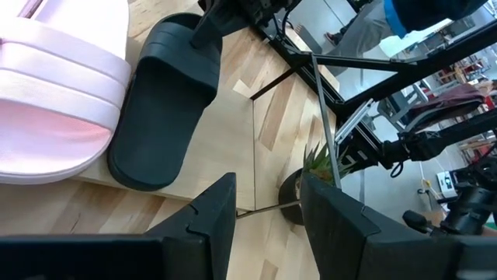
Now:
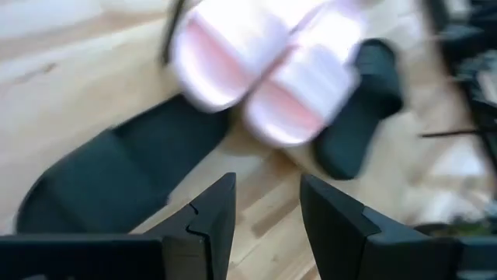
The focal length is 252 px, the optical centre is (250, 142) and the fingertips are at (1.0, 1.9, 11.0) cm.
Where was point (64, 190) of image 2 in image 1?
out of view
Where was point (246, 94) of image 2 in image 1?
out of view
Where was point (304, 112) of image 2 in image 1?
[69, 120]
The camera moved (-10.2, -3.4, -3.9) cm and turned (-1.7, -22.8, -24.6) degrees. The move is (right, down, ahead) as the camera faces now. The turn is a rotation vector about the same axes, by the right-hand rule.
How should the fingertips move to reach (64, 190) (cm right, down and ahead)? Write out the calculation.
In image 1: out of view, so can't triangulate
Depth ~ 22.3 cm
Right of the camera ~ -16.7 cm
Down from the camera ~ 4.3 cm
Offset = (right, down, depth) - fingertips = (-16.7, 4.3, 22.3) - (1.0, 1.9, 11.0) = (-17.7, 2.4, 11.3) cm
Would closing now pinch that exact spot? no
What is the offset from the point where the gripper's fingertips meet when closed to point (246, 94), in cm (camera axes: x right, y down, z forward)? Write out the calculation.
In image 1: out of view, so can't triangulate
Depth ~ 28.3 cm
Right of the camera = (x - centre x) * depth / focal length = (246 - 250) * 28.3 / 252 = -0.4 cm
Down from the camera = (y - centre y) * depth / focal length = (94 - 142) * 28.3 / 252 = -5.4 cm
Offset = (right, down, depth) - fingertips = (-0.4, -5.4, 28.3) - (1.0, 1.9, 11.0) = (-1.4, -7.3, 17.3) cm
Would closing now pinch that exact spot? no
